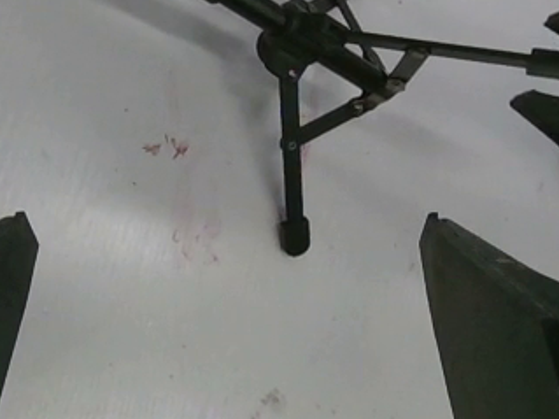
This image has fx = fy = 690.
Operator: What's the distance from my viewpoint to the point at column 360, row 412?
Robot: 0.430 m
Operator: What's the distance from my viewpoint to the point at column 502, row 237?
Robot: 0.516 m
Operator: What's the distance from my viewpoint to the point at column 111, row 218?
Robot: 0.325 m
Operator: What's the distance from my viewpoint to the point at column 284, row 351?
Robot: 0.392 m
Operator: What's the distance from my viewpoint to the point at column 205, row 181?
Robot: 0.356 m
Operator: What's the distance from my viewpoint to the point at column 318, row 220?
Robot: 0.404 m
